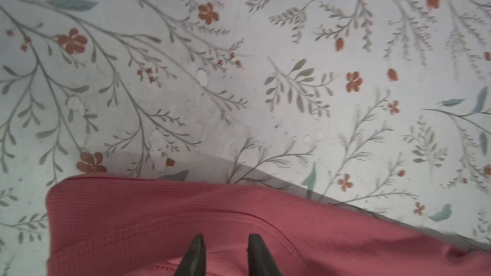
[INFO] gap fingertips the red-pink cloth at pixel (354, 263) (cm): 14
